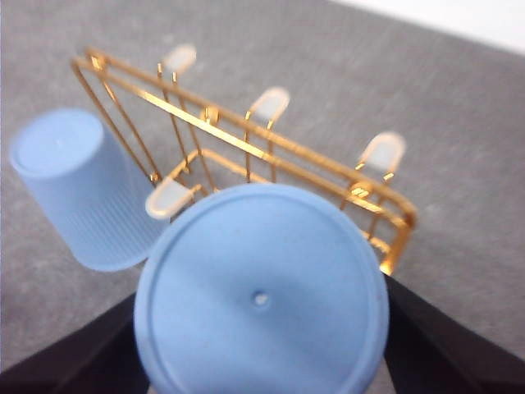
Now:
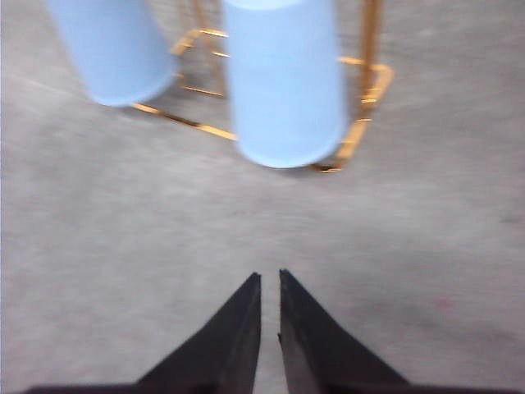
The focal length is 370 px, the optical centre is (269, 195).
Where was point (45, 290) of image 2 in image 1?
out of view
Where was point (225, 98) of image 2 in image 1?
hidden
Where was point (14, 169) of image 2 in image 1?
out of view
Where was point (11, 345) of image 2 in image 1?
out of view
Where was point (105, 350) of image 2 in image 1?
out of view
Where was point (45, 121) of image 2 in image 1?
[25, 241]
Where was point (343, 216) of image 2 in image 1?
out of view
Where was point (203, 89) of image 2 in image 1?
hidden
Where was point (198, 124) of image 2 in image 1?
hidden
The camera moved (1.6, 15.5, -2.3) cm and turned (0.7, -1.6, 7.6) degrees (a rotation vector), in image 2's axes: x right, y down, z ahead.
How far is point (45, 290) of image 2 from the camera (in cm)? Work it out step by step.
Same point in image 1: out of view, so can't triangulate
Depth ≈ 28.3 cm
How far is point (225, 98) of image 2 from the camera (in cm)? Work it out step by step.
Same point in image 1: hidden, so can't triangulate
Depth ≈ 36.6 cm
